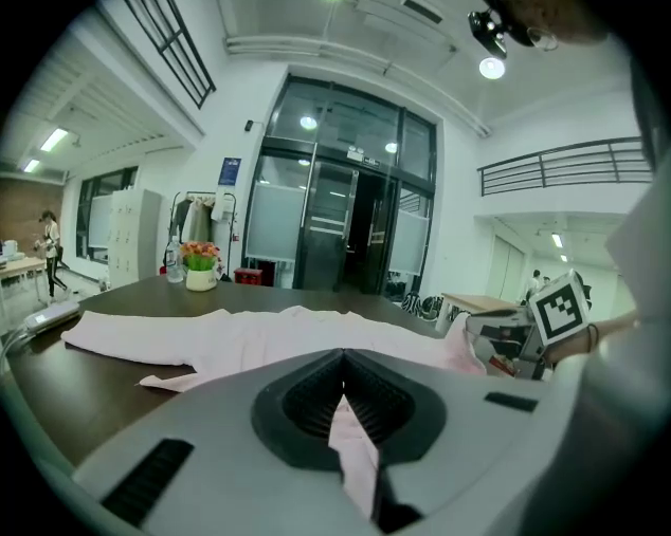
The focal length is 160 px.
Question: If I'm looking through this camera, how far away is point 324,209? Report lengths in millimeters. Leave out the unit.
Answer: 2646

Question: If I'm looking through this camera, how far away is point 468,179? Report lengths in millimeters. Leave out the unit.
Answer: 2785

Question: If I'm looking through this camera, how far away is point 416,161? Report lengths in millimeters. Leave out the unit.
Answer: 2927

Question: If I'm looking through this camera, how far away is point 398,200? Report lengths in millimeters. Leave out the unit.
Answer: 2814

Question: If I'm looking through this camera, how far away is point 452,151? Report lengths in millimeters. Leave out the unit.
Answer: 2623

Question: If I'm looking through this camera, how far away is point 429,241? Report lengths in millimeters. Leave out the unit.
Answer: 3073

